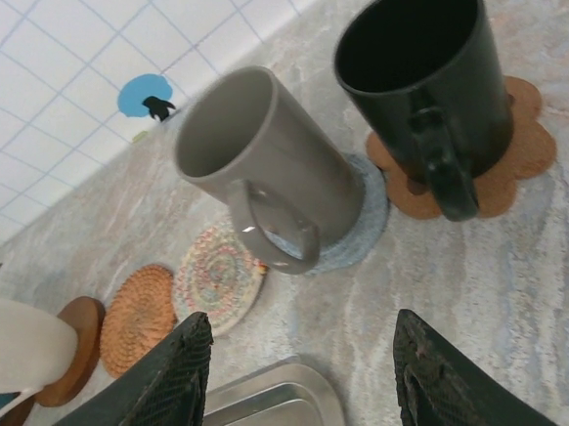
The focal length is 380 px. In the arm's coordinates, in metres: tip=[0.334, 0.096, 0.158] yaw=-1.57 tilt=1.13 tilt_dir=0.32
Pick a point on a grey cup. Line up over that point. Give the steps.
Grey cup: pixel (272, 167)
Spot straight below the gripper: (461, 388)
Error right in the picture: about -0.051 m
Error up in the picture: about 0.102 m
Picture right, in the arm's axes = (cos(yaw), sin(yaw)) = (cos(-1.57), sin(-1.57)) = (0.001, -1.000)
Picture up, in the arm's axes = (-sin(yaw), cos(yaw)) = (1.000, 0.001)
Move = error right * picture right + error up * picture up = -0.051 * (0.001, -1.000) + 0.102 * (1.000, 0.001) = (0.102, 0.051) m
New position = tip + move = (0.334, 0.096) + (0.102, 0.051) = (0.436, 0.147) m
Length of the move = sqrt(0.102^2 + 0.051^2) = 0.114 m
Lined up to begin with (within 0.02 m)? 0.114 >= 0.02, so no
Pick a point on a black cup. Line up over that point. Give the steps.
Black cup: pixel (423, 85)
Spot straight below the gripper: (461, 388)
Error right in the picture: about 0.034 m, ignoring height (the point only appears left of the landing spot because of the viewpoint)
Error up in the picture: about 0.115 m
Picture right, in the arm's axes = (cos(yaw), sin(yaw)) = (cos(-1.57), sin(-1.57)) = (0.001, -1.000)
Picture up, in the arm's axes = (-sin(yaw), cos(yaw)) = (1.000, 0.001)
Move = error right * picture right + error up * picture up = 0.034 * (0.001, -1.000) + 0.115 * (1.000, 0.001) = (0.115, -0.034) m
New position = tip + move = (0.334, 0.096) + (0.115, -0.034) = (0.449, 0.062) m
Length of the move = sqrt(0.115^2 + (-0.034)^2) = 0.120 m
Lined up to begin with (within 0.02 m)? 0.120 >= 0.02, so no
